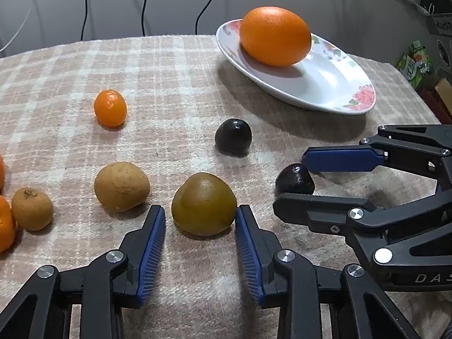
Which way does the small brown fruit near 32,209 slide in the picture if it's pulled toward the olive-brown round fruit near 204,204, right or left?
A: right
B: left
A
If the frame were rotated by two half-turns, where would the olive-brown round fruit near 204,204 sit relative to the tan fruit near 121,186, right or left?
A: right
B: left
A
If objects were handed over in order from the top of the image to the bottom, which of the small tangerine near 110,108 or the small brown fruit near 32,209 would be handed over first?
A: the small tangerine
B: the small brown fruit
A
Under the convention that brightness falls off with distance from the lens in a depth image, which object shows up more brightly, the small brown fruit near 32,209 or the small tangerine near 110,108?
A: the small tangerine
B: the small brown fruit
B
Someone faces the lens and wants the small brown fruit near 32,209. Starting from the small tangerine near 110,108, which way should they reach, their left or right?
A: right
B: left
A
